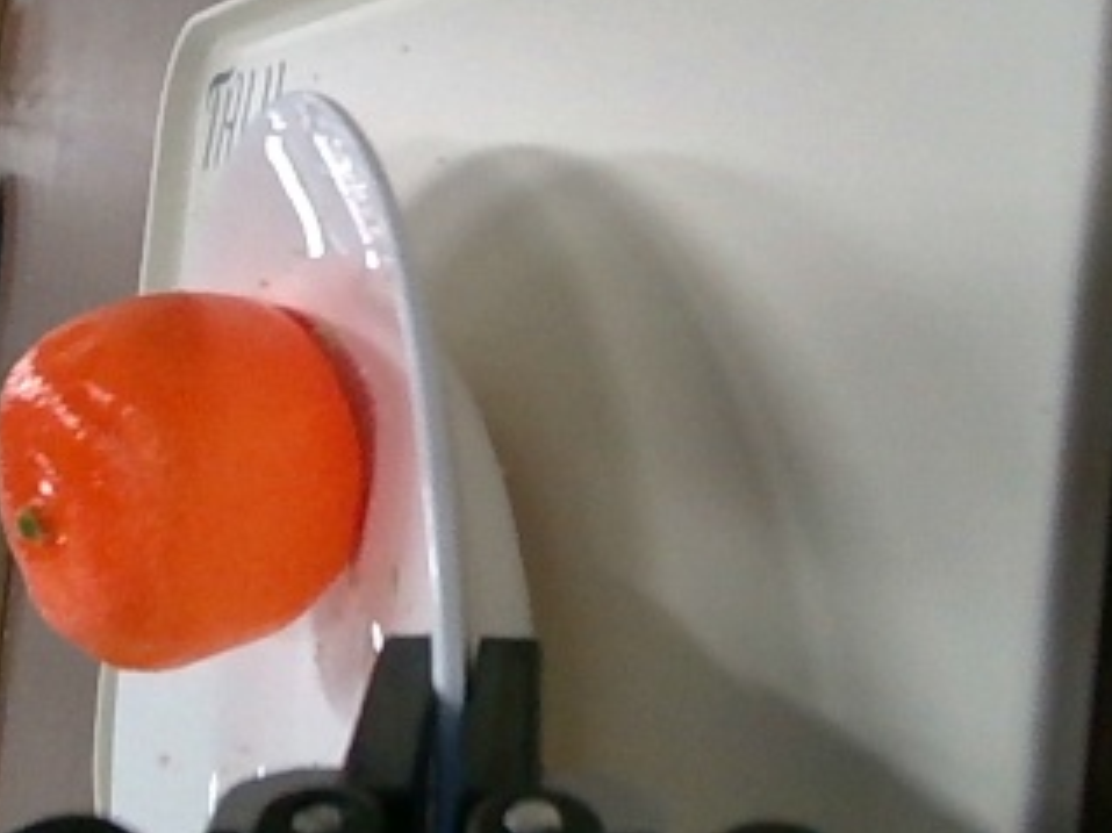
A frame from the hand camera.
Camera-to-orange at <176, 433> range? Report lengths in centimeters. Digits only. 23
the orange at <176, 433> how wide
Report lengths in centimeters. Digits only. 7
